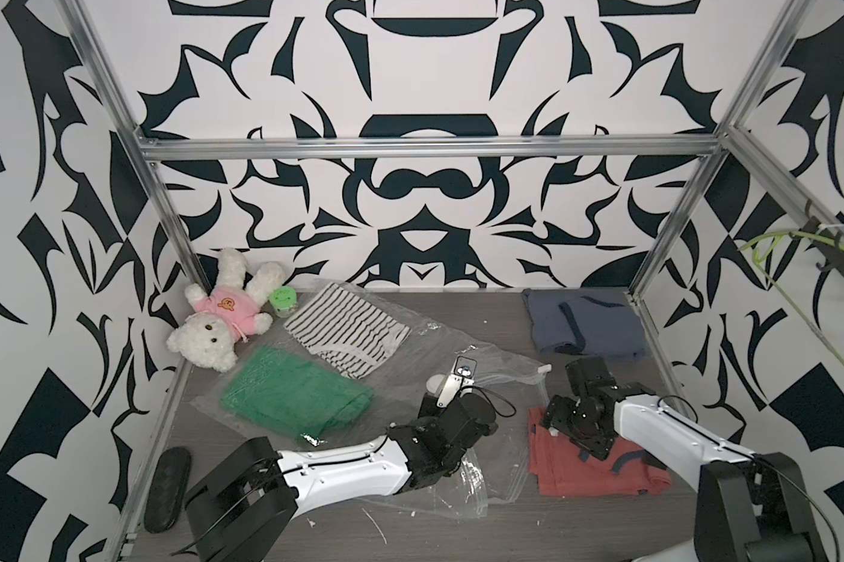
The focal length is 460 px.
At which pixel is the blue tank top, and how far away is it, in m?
(570, 320), 1.147 m
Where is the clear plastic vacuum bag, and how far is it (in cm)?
(349, 366), 105.2 cm
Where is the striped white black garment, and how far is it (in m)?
(358, 337), 1.116 m
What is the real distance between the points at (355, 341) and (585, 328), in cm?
57.1
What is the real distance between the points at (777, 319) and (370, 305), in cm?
83.0
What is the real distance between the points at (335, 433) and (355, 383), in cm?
12.7
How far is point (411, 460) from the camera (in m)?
0.601
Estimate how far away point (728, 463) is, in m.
0.472
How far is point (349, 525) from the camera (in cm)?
85.1
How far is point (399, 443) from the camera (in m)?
0.606
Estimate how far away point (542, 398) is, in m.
0.963
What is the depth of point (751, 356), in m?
0.874
